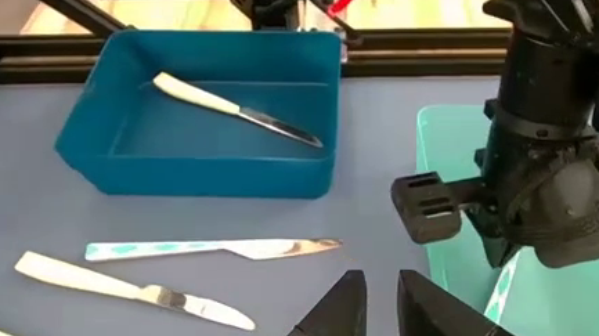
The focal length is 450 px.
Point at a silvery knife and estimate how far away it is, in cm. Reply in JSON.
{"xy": [259, 249], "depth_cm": 41.2}
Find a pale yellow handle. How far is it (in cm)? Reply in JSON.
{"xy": [181, 90], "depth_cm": 51.4}
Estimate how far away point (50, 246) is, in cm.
41.3
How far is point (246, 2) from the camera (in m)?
0.485
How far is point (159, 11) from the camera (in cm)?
63.2
